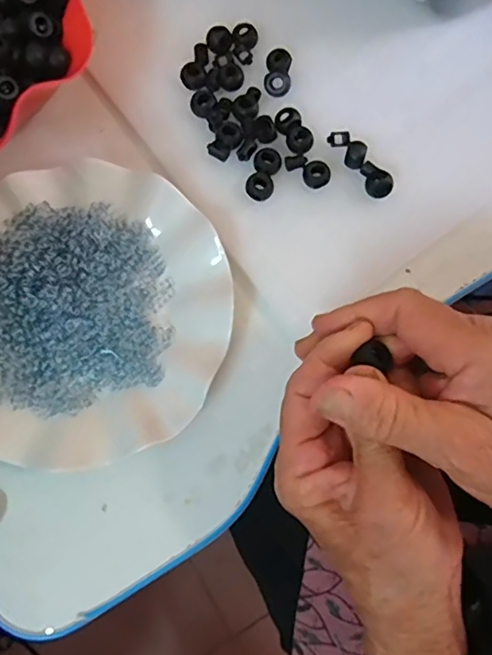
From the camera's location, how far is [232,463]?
327 mm

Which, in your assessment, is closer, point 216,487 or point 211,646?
point 216,487

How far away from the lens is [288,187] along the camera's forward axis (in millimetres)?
351

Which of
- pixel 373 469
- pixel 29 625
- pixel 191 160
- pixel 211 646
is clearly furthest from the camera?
pixel 211 646

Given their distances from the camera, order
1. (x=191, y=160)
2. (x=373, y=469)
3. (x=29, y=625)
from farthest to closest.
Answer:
(x=191, y=160)
(x=29, y=625)
(x=373, y=469)

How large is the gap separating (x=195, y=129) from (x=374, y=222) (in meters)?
0.134

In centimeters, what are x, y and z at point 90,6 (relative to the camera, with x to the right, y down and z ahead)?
(-11.1, -22.8, 38.3)

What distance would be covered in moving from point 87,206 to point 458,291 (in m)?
0.244

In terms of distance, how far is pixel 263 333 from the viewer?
34.6 centimetres

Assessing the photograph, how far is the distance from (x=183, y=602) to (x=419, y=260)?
31.18 inches

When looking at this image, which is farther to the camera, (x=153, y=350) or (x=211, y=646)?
(x=211, y=646)

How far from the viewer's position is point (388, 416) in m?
0.217

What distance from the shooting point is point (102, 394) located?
330 millimetres

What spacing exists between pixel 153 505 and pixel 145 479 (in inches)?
0.61

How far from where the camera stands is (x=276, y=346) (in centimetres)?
34.4

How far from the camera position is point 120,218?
349mm

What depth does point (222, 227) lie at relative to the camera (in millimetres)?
351

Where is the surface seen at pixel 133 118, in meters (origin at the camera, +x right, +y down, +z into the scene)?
(-0.077, -0.143, 0.372)

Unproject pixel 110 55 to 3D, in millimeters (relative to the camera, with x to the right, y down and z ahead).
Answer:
(-96, -193, 384)

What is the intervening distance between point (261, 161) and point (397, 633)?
0.880 feet

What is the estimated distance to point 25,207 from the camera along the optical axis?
1.147 ft

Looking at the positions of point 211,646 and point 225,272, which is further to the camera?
point 211,646

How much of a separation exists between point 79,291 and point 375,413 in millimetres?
201
